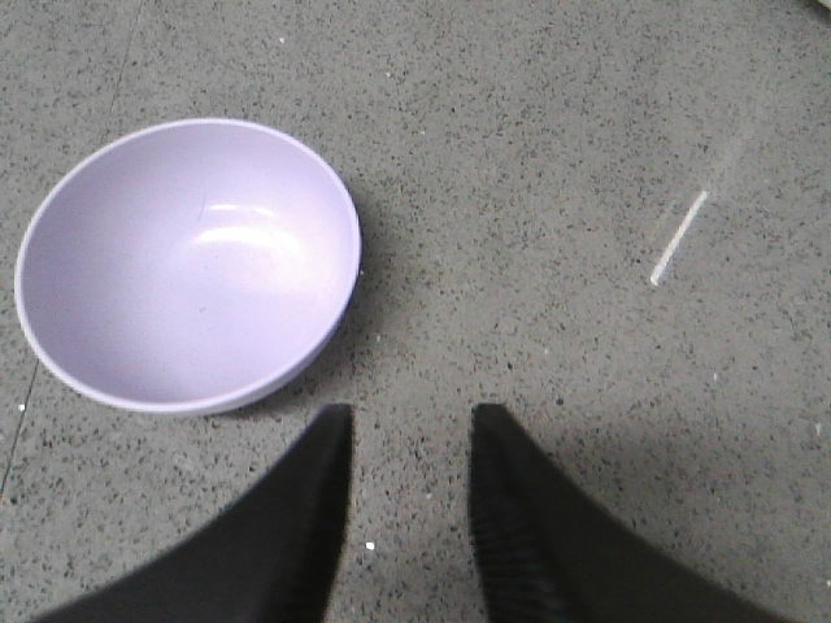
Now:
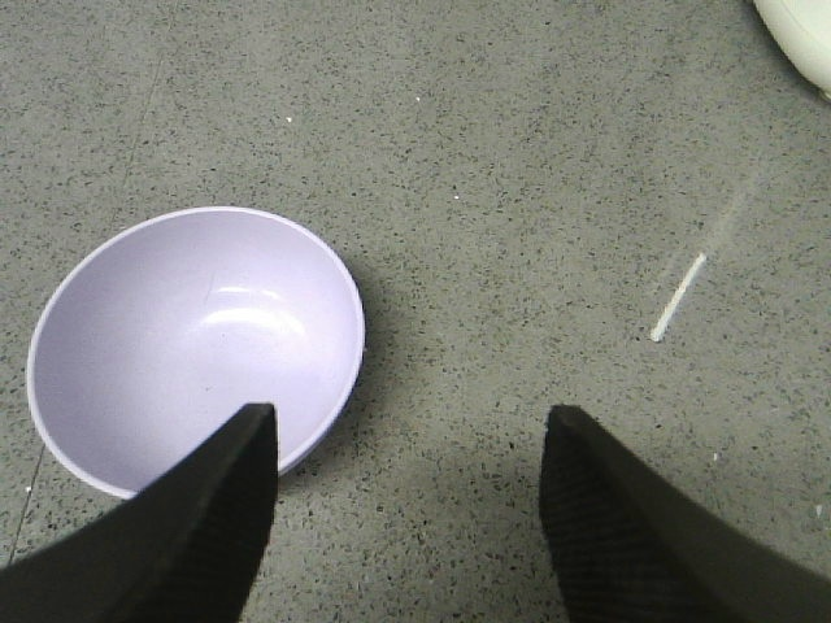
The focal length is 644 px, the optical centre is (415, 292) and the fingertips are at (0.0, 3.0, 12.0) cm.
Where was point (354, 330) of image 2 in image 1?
[350, 252]
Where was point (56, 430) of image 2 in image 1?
[49, 345]
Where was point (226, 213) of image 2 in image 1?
[217, 126]
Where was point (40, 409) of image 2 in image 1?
[32, 326]
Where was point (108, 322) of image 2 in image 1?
[97, 239]
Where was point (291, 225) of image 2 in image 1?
[286, 138]
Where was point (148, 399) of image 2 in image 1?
[142, 318]
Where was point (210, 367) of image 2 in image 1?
[205, 288]
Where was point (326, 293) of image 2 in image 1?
[323, 213]
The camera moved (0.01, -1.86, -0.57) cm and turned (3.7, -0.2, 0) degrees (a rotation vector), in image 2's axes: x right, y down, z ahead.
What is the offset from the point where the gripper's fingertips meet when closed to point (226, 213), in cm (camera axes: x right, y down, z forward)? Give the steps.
In image 1: (217, 126)
Lens distortion: small
Without the rotation = (217, 126) rotated by (-3.7, 0.2, 0) degrees = (222, 170)
Shift in y = 170 - 213 = -43 px
Pixels from centre = 170 - 292 = -122 px
Depth = (focal length · move down - pixels from centre · move ahead) / shift = (644 · (-1.86) - (-122) · (-0.57)) / (-43) = (-1197.84 - 69.54) / (-43) = -1267.38 / (-43) = 29.5 cm
Right of the camera = (x - centre x) · depth / focal length = (226 - 415) · 29.5 / 644 = -8.7 cm
Down from the camera = (y - centre y) · depth / focal length = (213 - 292) · 29.5 / 644 = -3.6 cm
From the fingertips = (right, down, depth) - fingertips = (-8.7, -3.6, 29.5) - (0.0, 3.0, 12.0) = (-8.7, -6.6, 17.5) cm
Would closing now pinch that exact spot? no
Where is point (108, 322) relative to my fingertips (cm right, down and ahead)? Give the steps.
In image 1: (97, 239)
Lens distortion: small
Without the rotation = (97, 239) rotated by (-3.7, 0.2, 0) degrees = (101, 281)
Shift in y = 281 - 322 = -41 px
Pixels from centre = 281 - 292 = -11 px
Depth = (focal length · move down - pixels from centre · move ahead) / shift = (644 · (-1.86) - (-11) · (-0.57)) / (-41) = (-1197.84 - 6.27) / (-41) = -1204.11 / (-41) = 29.4 cm
Right of the camera ≈ -13.9 cm
Down from the camera ≈ 1.4 cm
From the fingertips = (right, down, depth) - fingertips = (-13.9, 1.4, 29.4) - (0.0, 3.0, 12.0) = (-13.9, -1.6, 17.4) cm
Would closing now pinch that exact spot? no
